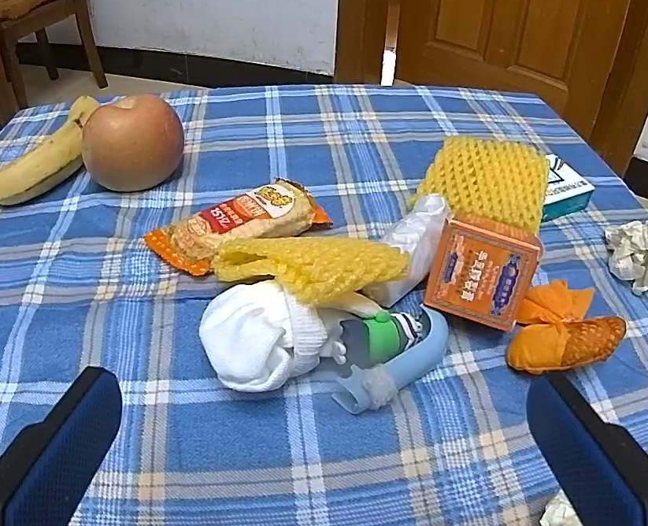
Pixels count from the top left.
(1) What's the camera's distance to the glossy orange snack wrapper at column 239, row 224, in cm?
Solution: Approximately 27.1 centimetres.
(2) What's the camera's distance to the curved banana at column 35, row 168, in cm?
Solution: Approximately 29.6 centimetres.
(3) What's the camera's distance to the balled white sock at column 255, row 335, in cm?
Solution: Approximately 18.9 centimetres.
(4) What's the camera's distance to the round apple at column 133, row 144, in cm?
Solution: Approximately 28.5 centimetres.
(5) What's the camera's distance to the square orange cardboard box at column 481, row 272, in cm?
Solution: Approximately 22.2 centimetres.
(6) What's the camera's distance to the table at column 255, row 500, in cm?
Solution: Approximately 18.0 centimetres.
